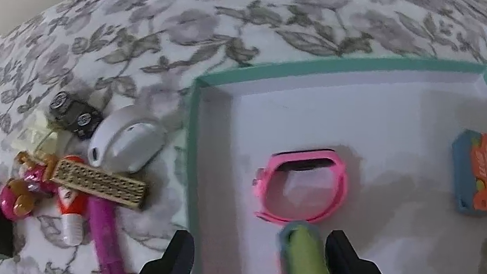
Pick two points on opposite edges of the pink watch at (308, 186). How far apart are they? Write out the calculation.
Physical size ≈ 6.3 cm
Endpoints: (253, 190), (347, 184)
Size in pixels = √((347 - 253)² + (190 - 184)²) = 94 px
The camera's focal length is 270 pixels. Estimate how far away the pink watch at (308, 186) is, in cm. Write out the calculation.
Depth = focal length × physical size / size in pixels = 270 × 6.3 / 94 = 18.1 cm
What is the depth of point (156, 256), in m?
0.182
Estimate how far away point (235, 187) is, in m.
0.196
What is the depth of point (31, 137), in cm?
20.4
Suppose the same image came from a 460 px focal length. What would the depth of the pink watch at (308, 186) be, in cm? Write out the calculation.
Depth = focal length × physical size / size in pixels = 460 × 6.3 / 94 = 30.8 cm
